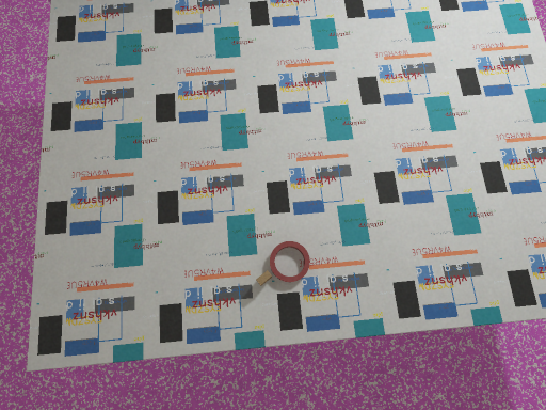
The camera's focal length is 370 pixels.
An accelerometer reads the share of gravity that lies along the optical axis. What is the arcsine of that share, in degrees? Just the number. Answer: 76
